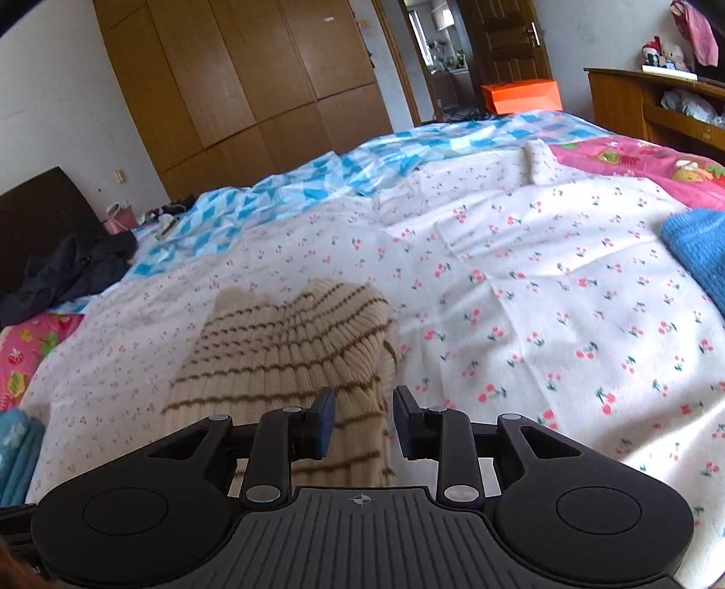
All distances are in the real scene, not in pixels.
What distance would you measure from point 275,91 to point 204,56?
1.930ft

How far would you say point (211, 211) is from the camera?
3.402 ft

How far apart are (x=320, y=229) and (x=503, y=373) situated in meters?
0.342

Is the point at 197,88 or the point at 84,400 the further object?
the point at 197,88

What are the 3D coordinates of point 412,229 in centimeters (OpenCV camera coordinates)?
(6.6, -11.2, 44.1)

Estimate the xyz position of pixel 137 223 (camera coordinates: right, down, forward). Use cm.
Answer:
(-125.8, -50.5, 153.2)

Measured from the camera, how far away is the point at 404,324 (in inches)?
11.98

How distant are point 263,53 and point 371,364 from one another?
229.4cm

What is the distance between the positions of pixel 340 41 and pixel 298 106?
0.530m

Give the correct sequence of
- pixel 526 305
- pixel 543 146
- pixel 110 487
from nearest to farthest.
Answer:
1. pixel 110 487
2. pixel 526 305
3. pixel 543 146

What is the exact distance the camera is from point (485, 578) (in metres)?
0.036

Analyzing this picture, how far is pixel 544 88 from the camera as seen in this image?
800 millimetres

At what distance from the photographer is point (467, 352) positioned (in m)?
0.244

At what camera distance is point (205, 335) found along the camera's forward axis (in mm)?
320

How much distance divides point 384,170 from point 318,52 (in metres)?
1.694

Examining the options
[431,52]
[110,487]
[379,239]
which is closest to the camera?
[110,487]

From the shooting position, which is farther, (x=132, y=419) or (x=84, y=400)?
(x=84, y=400)

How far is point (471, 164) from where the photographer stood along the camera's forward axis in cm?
55.5

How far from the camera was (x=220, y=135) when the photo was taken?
191.5 cm

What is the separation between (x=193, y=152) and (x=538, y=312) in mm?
2436

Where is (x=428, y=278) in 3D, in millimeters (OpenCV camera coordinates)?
(64, -34, 326)

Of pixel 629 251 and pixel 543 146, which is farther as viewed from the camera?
pixel 543 146

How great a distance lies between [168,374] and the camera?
35.9 cm
